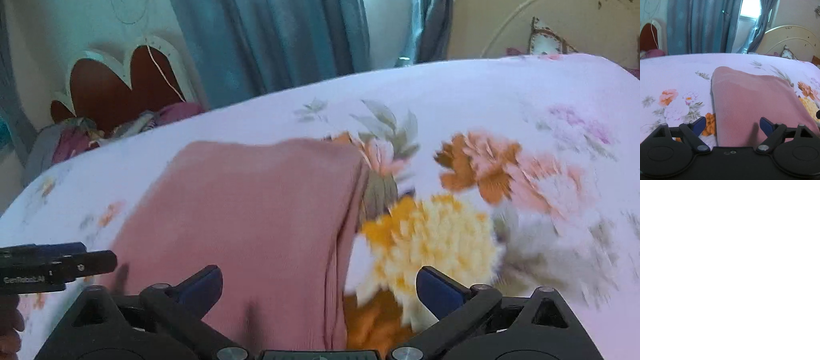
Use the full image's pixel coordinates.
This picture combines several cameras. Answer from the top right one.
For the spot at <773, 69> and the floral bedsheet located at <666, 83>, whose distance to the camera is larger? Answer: spot at <773, 69>
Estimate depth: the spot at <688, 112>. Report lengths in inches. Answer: 8.5
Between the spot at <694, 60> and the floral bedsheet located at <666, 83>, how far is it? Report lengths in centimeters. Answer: 16.3
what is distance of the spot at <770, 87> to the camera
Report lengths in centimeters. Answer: 27.5
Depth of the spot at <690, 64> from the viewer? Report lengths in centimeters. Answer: 37.5
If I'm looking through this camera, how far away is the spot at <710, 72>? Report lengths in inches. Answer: 13.6
